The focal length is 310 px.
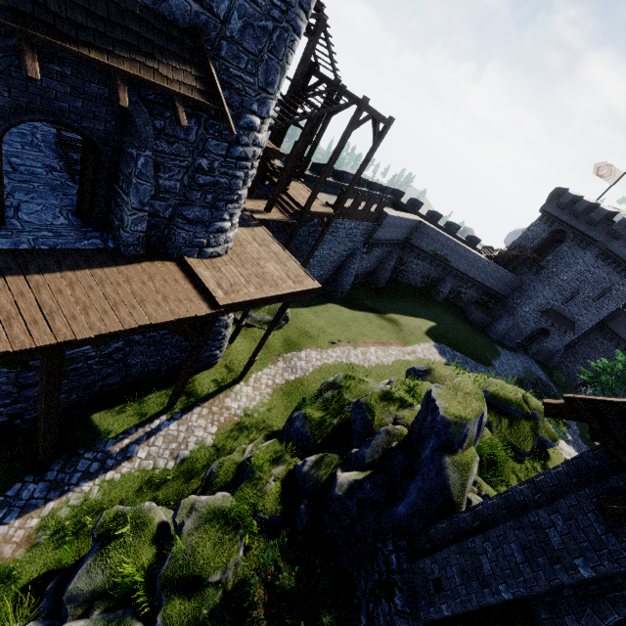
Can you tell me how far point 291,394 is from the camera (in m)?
16.0

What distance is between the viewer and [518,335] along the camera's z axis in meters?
39.4

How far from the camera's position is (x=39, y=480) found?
9.12 m

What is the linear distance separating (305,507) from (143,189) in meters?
9.55

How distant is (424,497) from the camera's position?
792cm

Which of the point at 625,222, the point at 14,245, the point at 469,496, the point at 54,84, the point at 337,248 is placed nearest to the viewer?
the point at 54,84

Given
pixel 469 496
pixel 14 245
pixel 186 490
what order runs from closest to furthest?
pixel 14 245 → pixel 469 496 → pixel 186 490

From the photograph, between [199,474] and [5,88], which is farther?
[199,474]

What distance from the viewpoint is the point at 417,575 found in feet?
23.4

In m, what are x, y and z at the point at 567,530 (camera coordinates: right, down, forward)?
(4.13, 3.53, 5.07)

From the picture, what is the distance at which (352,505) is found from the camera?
8102 millimetres

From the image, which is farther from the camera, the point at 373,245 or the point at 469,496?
the point at 373,245

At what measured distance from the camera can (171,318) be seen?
8.20 metres

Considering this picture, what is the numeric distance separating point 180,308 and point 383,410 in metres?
7.19

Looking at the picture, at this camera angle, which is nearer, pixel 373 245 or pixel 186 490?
pixel 186 490

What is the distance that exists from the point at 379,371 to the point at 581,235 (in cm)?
3054

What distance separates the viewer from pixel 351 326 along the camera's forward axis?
86.0 feet

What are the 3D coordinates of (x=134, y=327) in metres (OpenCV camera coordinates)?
(-4.25, 0.34, 7.45)

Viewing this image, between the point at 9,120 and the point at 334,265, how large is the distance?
23607 mm

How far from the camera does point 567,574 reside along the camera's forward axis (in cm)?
487

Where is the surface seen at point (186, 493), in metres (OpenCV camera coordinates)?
(-4.17, 5.94, 10.30)

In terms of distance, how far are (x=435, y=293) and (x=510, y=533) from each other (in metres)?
35.3

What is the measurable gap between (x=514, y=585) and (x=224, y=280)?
989 centimetres
